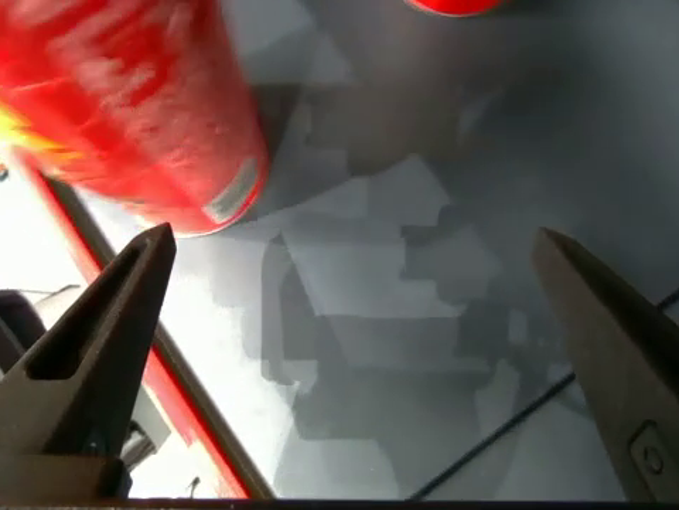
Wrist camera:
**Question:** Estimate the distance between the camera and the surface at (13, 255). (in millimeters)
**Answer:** 1149 millimeters

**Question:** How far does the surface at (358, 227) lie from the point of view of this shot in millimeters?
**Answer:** 215 millimeters

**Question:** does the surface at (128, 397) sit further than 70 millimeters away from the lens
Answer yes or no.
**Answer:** Yes

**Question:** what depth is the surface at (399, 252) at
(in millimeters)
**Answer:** 215 millimeters

